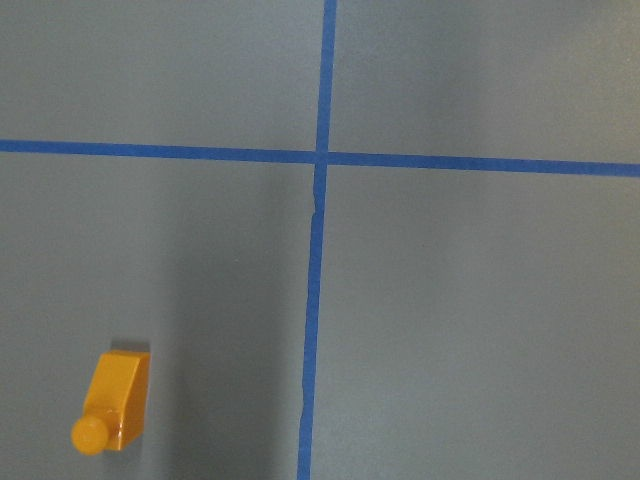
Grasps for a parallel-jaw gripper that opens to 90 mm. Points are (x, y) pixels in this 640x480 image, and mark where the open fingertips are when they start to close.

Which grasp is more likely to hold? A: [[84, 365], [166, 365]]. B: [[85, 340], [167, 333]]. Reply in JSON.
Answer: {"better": "A", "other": "misses"}

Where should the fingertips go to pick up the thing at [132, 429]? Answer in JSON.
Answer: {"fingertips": [[61, 403], [159, 414]]}

